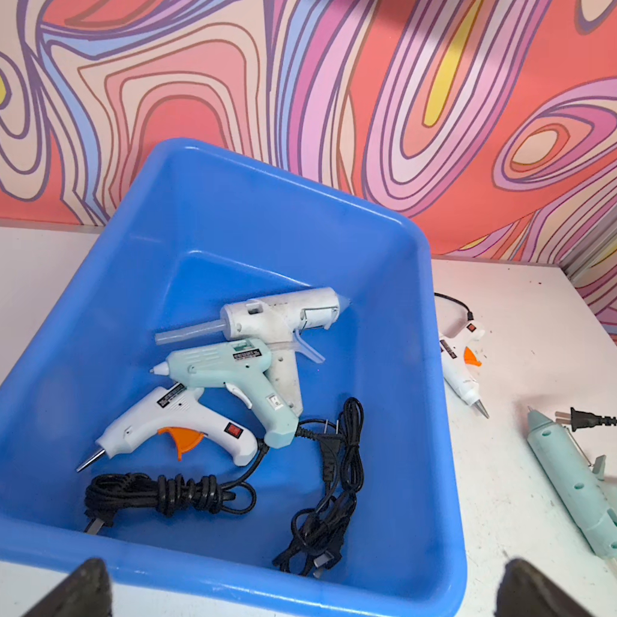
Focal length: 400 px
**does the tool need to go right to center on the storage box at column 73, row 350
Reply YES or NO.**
NO.

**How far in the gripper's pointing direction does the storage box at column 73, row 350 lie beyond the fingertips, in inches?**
7.6

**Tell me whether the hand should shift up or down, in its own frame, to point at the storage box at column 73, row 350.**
down

